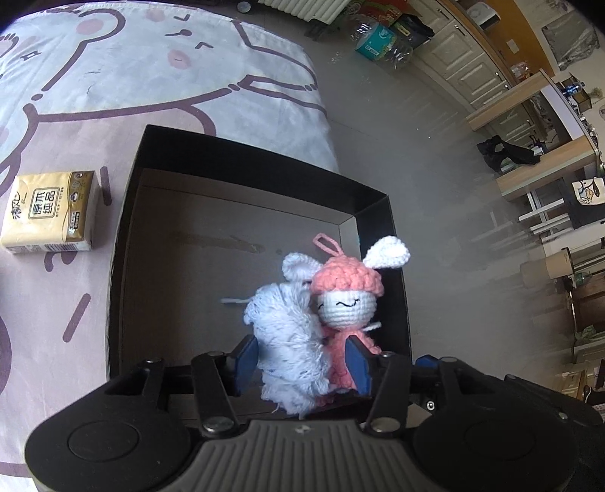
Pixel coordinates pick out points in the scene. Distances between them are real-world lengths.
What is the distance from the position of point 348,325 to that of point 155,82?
0.306m

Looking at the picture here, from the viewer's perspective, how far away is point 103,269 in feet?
0.532

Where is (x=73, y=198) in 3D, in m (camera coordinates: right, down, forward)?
(-0.151, -0.052, 0.137)

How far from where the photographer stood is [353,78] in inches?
30.42

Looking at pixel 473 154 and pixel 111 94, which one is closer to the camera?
pixel 111 94

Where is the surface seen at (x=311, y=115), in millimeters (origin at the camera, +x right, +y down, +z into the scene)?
(12, -206, 319)

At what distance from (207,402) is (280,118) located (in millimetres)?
309

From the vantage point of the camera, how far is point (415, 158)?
803mm

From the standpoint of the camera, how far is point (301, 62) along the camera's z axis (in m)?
0.352

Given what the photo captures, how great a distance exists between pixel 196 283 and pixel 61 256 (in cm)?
10.8

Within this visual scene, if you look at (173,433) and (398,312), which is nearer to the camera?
(173,433)

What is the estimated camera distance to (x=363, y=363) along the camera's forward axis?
0.109 m

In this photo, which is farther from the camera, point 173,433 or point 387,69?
point 387,69

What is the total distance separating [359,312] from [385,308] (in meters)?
0.035

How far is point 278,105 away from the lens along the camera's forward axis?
0.962ft

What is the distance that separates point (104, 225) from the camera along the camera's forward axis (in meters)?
0.168

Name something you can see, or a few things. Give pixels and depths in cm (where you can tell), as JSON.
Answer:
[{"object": "yellow tissue pack", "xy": [49, 212]}, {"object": "open black box", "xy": [246, 159], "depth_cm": 17.8}]

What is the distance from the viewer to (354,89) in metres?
0.750
